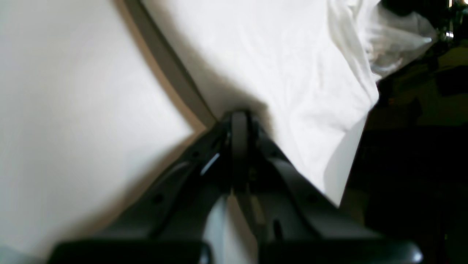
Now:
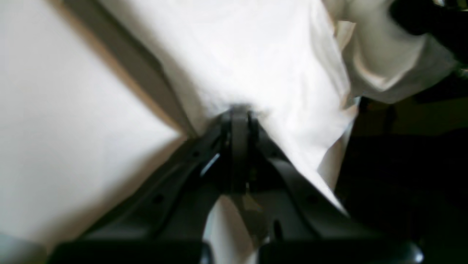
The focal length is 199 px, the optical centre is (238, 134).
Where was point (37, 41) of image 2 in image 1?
out of view
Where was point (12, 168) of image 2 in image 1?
[93, 64]
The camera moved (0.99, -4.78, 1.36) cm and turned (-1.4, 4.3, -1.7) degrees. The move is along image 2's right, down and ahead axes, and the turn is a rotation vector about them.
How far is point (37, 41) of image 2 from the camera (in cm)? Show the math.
Same point in image 1: out of view, so can't triangulate
Depth by eye ≈ 7.7 cm
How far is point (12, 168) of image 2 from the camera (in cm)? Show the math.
Same point in image 1: (93, 64)
Lens distortion: too large to triangulate
Depth by eye ≈ 7.0 cm
